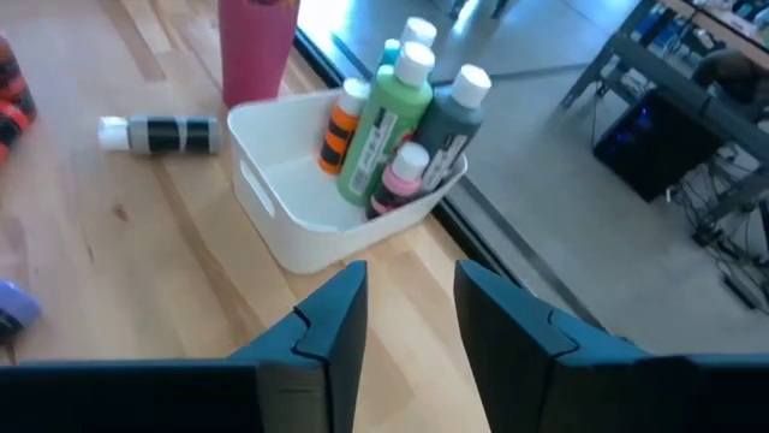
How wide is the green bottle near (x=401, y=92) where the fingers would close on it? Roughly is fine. 5cm
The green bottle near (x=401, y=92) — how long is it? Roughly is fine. 16cm
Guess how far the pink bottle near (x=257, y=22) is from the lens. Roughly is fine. 35cm
